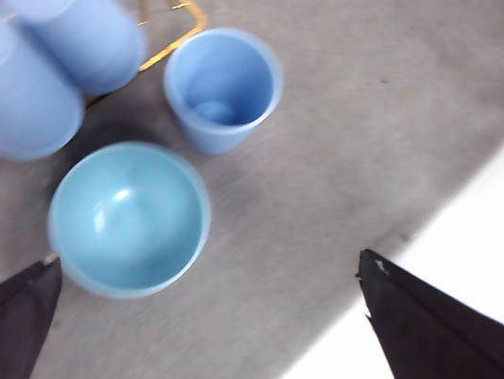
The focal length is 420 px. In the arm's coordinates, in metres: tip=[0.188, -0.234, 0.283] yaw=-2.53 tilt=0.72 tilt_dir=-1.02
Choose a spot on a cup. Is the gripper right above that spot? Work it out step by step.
Cup: at (22, 106)
Spot straight below the gripper: (196, 302)
Error right in the image ≈ -0.123 m
Error up in the image ≈ 0.123 m
Image right, in the arm's axes = (cos(yaw), sin(yaw)) = (cos(-2.53), sin(-2.53)) = (-0.819, -0.574)
Image up, in the arm's axes = (-sin(yaw), cos(yaw)) = (0.574, -0.819)
Move = error right * image right + error up * image up = -0.123 * (-0.819, -0.574) + 0.123 * (0.574, -0.819) = (0.171, -0.030) m
New position = tip + move = (0.188, -0.234) + (0.171, -0.030) = (0.359, -0.264) m
Length of the move = sqrt(0.171^2 + (-0.030)^2) = 0.174 m
Lined up (within 0.02 m)? 0.174 >= 0.02, so no
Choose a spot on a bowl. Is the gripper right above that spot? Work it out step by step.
Bowl: at (130, 213)
Spot straight below the gripper: (196, 302)
Error right in the image ≈ -0.060 m
Error up in the image ≈ 0.074 m
Image right, in the arm's axes = (cos(yaw), sin(yaw)) = (cos(-2.53), sin(-2.53)) = (-0.819, -0.574)
Image up, in the arm's axes = (-sin(yaw), cos(yaw)) = (0.574, -0.819)
Move = error right * image right + error up * image up = -0.060 * (-0.819, -0.574) + 0.074 * (0.574, -0.819) = (0.092, -0.026) m
New position = tip + move = (0.188, -0.234) + (0.092, -0.026) = (0.280, -0.260) m
Length of the move = sqrt(0.092^2 + (-0.026)^2) = 0.096 m
Lined up (within 0.02 m)? 0.096 >= 0.02, so no
